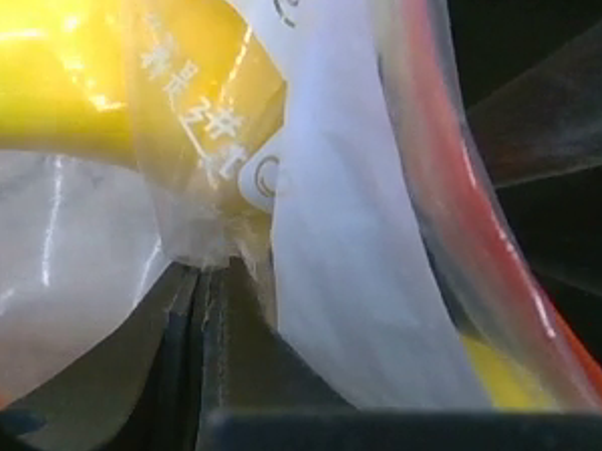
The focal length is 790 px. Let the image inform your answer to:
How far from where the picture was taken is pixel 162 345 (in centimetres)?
9.8

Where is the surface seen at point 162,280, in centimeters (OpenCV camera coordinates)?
(-2.3, 0.9, 12.7)

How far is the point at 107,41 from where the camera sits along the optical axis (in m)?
0.105

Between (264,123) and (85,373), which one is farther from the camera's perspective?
(264,123)

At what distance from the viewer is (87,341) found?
16.0 cm

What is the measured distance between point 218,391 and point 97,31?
0.170ft

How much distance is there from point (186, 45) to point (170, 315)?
3.7 cm

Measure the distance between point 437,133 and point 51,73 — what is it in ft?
0.173

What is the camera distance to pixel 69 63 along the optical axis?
0.339 feet

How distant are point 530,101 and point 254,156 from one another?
4.1 cm

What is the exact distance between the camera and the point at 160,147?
0.113 meters

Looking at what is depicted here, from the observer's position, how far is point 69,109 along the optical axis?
0.106m

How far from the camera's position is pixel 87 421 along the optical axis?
7.3 cm

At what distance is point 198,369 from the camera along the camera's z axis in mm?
90

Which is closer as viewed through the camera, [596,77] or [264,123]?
[596,77]

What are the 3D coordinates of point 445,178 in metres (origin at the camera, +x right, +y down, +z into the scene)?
(0.015, -0.005, 0.085)

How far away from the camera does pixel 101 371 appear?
0.089 metres

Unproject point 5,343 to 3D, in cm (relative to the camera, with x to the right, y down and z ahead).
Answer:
(-6.1, 2.4, 16.1)
